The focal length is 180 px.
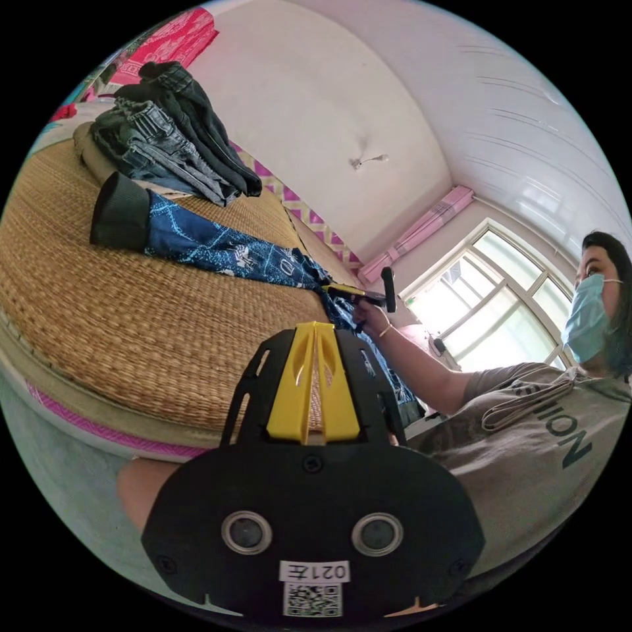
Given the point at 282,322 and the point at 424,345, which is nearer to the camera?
the point at 282,322

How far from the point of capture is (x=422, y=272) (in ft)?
6.991

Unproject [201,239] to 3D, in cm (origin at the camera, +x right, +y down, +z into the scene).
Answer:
(-19.9, -13.7, 25.6)

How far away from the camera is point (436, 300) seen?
205.2cm

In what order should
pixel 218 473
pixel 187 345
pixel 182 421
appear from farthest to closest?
pixel 187 345 → pixel 182 421 → pixel 218 473

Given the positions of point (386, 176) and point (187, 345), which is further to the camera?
point (386, 176)

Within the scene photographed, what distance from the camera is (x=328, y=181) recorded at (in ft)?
5.932

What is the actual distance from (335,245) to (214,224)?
2.307 meters

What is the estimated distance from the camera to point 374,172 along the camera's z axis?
1.786 meters

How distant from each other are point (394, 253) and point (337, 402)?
2678 mm

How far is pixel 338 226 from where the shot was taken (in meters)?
2.267

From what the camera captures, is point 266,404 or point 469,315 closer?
point 266,404

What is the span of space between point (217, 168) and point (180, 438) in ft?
1.627

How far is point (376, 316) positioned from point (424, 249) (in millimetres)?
2384

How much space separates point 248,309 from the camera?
0.845 ft

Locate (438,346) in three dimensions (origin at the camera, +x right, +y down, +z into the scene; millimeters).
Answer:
(1285, 272, 1747)

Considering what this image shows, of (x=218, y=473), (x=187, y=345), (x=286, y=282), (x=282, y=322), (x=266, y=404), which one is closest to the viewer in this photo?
(x=218, y=473)

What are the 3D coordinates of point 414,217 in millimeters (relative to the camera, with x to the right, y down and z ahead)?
(1447, -1573, 2333)

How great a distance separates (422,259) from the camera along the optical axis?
2178 millimetres

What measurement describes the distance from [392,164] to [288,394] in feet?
9.053

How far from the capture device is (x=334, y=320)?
0.518 m

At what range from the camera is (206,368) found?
5.73 inches

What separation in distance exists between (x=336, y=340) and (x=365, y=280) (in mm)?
2679
